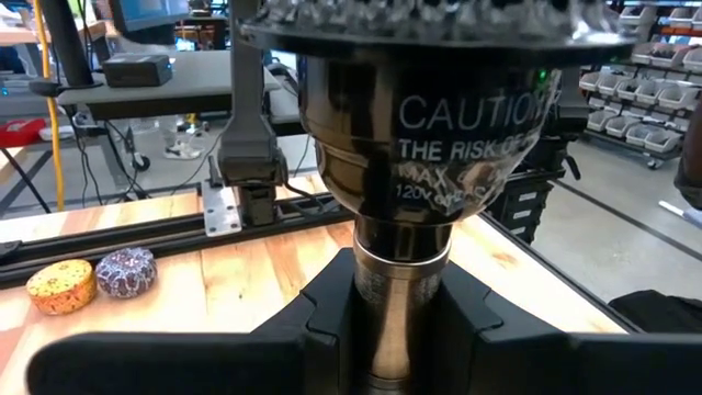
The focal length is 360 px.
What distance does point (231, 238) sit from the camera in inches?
16.16

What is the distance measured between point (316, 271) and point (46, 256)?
0.278 meters

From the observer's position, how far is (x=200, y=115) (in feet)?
1.952

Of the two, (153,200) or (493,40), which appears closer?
(493,40)

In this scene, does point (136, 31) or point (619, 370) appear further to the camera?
point (136, 31)

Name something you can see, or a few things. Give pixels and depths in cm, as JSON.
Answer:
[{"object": "black socket", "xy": [439, 131], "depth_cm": 5.5}]

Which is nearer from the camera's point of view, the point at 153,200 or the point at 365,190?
the point at 365,190

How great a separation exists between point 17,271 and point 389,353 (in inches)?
16.54

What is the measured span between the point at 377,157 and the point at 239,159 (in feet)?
1.103

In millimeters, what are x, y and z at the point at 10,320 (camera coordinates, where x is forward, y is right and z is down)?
(309, -303, 106)

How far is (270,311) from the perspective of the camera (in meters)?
0.342

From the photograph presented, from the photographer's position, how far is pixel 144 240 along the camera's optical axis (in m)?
0.386

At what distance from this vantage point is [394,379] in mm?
83

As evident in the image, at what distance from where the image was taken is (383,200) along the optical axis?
64 mm

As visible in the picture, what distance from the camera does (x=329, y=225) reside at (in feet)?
1.495

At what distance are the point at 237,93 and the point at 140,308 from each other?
226 mm

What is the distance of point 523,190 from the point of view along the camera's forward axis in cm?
55.5

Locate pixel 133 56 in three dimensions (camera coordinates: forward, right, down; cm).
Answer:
(51.3, -32.3, -21.0)
